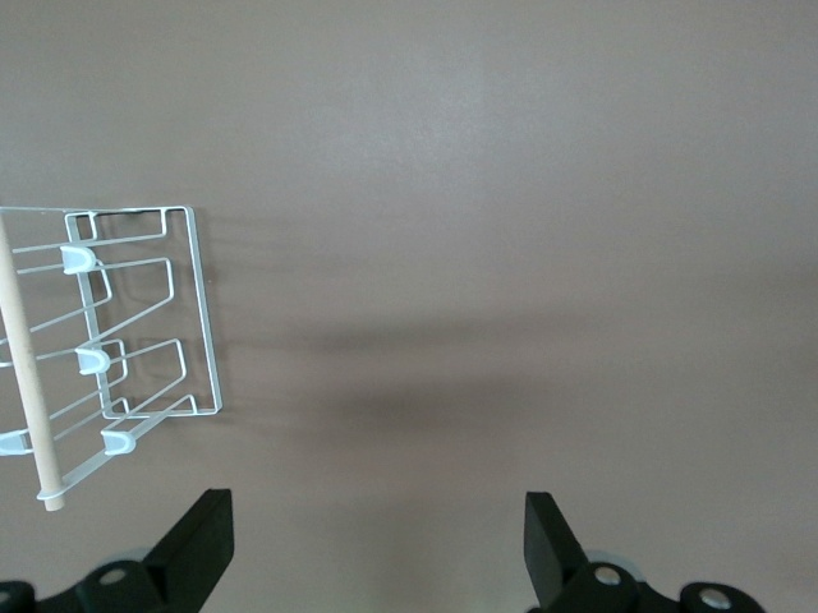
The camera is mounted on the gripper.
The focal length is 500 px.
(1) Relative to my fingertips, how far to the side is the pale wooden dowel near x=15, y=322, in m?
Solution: 0.288 left
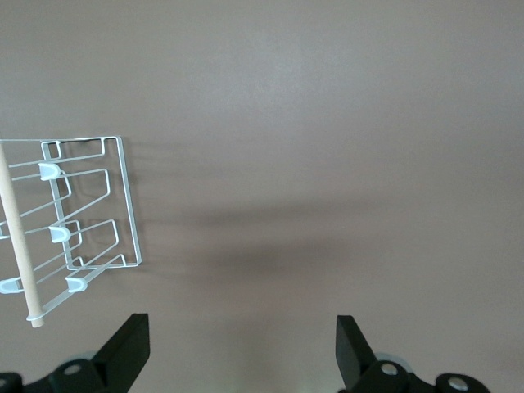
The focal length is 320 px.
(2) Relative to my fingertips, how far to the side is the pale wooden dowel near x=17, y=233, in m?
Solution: 0.293 left
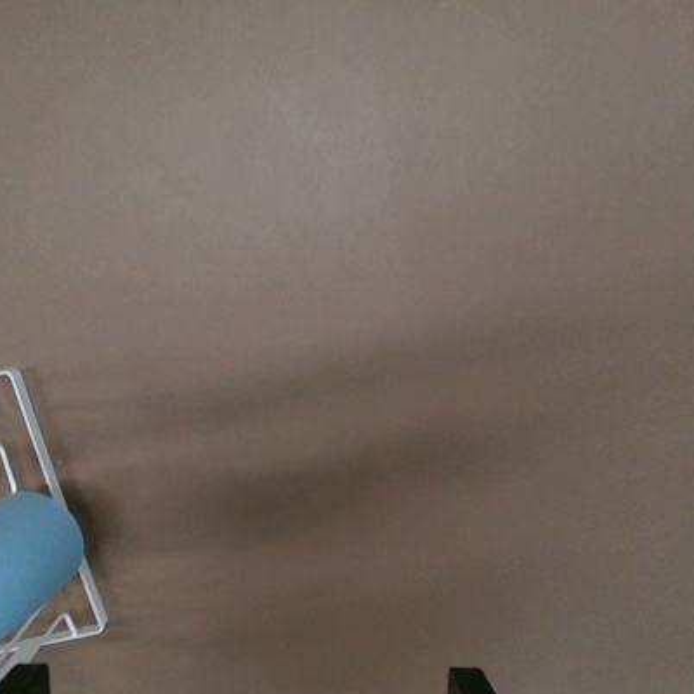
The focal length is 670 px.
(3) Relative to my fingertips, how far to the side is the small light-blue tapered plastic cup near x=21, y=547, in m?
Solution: 0.175 left
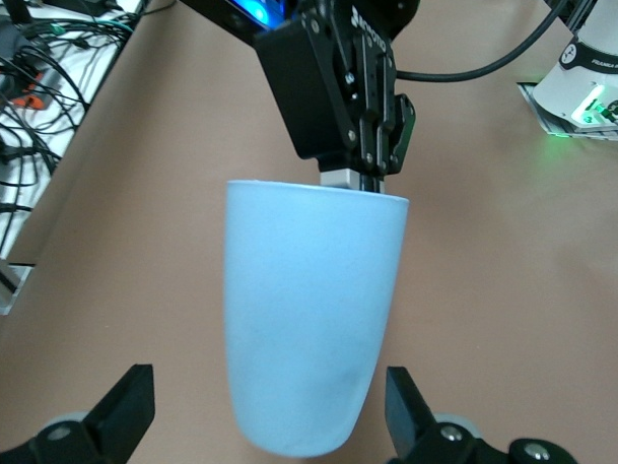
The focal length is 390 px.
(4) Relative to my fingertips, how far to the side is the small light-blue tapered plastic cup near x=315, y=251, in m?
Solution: 0.019 right
